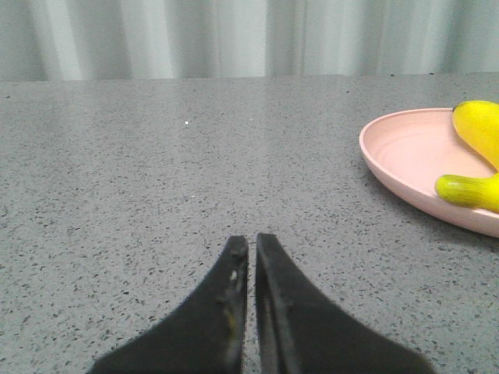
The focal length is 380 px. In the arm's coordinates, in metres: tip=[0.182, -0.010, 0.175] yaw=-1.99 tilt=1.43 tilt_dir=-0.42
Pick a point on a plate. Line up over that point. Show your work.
Plate: at (411, 147)
Spot straight below the gripper: below the image
Gap right in the image ≈ 0.152 m
Gap up in the image ≈ 0.233 m
Image right, in the arm's axes = (cos(yaw), sin(yaw)) = (cos(-1.99), sin(-1.99)) = (-0.407, -0.913)
Image up, in the arm's axes = (-sin(yaw), cos(yaw)) = (0.913, -0.407)
Move = gap right × image right + gap up × image up = 0.152 × (-0.407, -0.913) + 0.233 × (0.913, -0.407) = (0.151, -0.234) m
Goal = tip + move = (0.182, -0.010) + (0.151, -0.234) = (0.333, -0.244) m
Distance to move = √(0.151² + (-0.234)²) = 0.278 m
Lined up before the move (within 0.02 m)? 0.278 ≥ 0.02, so no
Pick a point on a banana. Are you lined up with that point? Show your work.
Banana: at (475, 118)
Spot straight below the gripper: below the image
Gap right in the image ≈ 0.193 m
Gap up in the image ≈ 0.220 m
Image right, in the arm's axes = (cos(yaw), sin(yaw)) = (cos(-1.99), sin(-1.99)) = (-0.407, -0.913)
Image up, in the arm's axes = (-sin(yaw), cos(yaw)) = (0.913, -0.407)
Move = gap right × image right + gap up × image up = 0.193 × (-0.407, -0.913) + 0.220 × (0.913, -0.407) = (0.122, -0.266) m
Goal = tip + move = (0.182, -0.010) + (0.122, -0.266) = (0.304, -0.276) m
Distance to move = √(0.122² + (-0.266)²) = 0.293 m
Lined up (within 0.02 m)? 0.293 ≥ 0.02, so no
